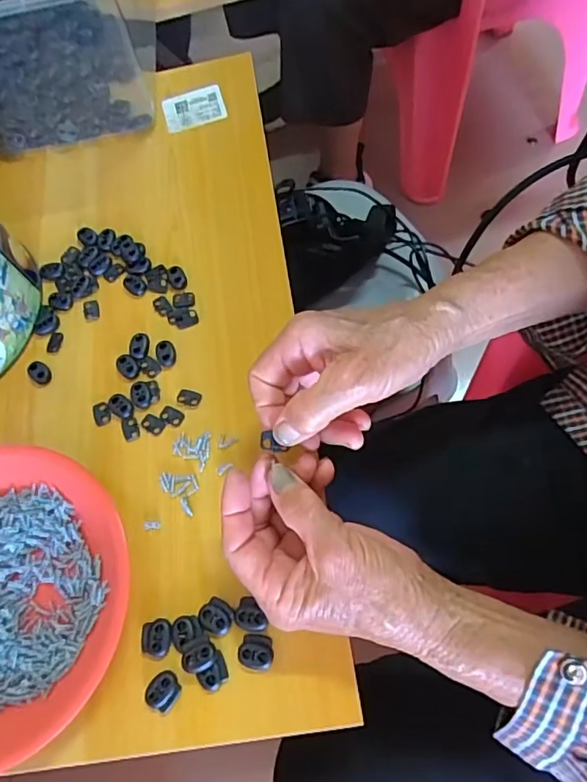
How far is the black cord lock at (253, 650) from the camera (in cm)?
33.6
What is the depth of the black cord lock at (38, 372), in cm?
43.8
